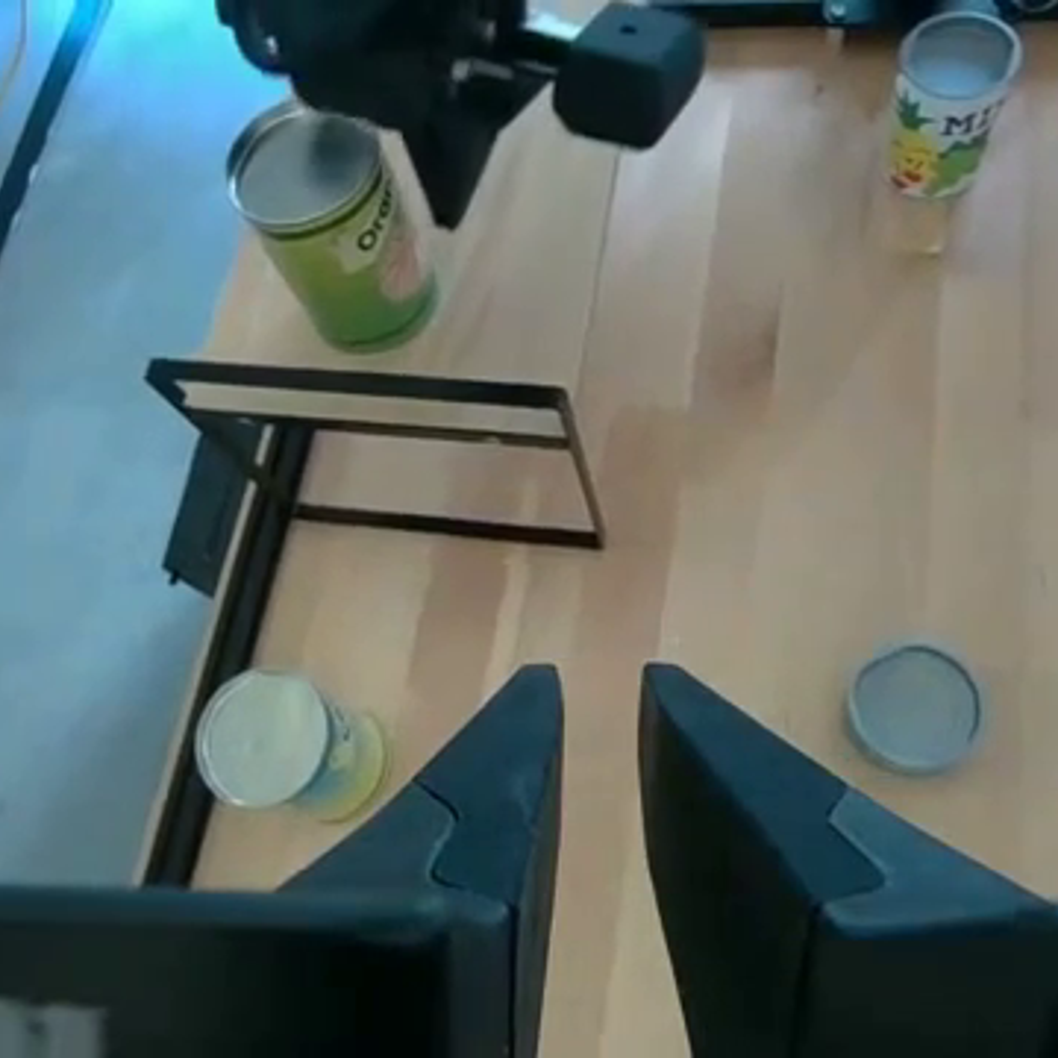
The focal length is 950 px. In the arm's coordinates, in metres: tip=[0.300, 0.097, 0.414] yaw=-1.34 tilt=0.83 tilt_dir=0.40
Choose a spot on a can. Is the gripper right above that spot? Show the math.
Can: at (310, 174)
Spot straight below the gripper: (680, 941)
Offset right in the image ≈ -0.123 m
Offset up in the image ≈ 0.280 m
Image right, in the arm's axes = (cos(yaw), sin(yaw)) = (cos(-1.34), sin(-1.34)) = (0.229, -0.973)
Image up, in the arm's axes = (-sin(yaw), cos(yaw)) = (0.973, 0.229)
Move = offset right * image right + offset up * image up = -0.123 * (0.229, -0.973) + 0.280 * (0.973, 0.229) = (0.244, 0.184) m
Target = tip + move = (0.300, 0.097) + (0.244, 0.184) = (0.544, 0.281) m
Length of the move = sqrt(0.244^2 + 0.184^2) = 0.306 m
Lined up (within 0.02 m)? 0.306 >= 0.02, so no
